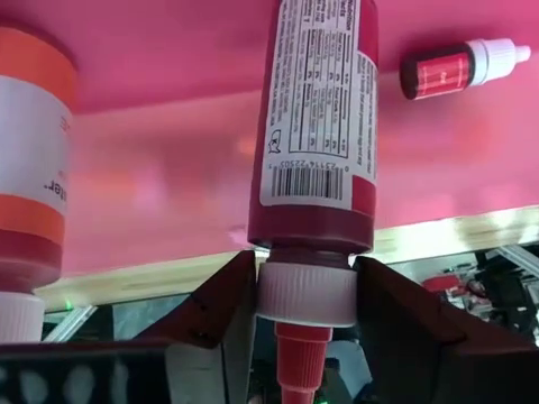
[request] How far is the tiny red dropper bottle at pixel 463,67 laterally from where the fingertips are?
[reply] From here, 0.062 metres right.
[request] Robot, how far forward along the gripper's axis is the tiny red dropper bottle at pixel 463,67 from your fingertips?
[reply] I'd say 0.053 metres.
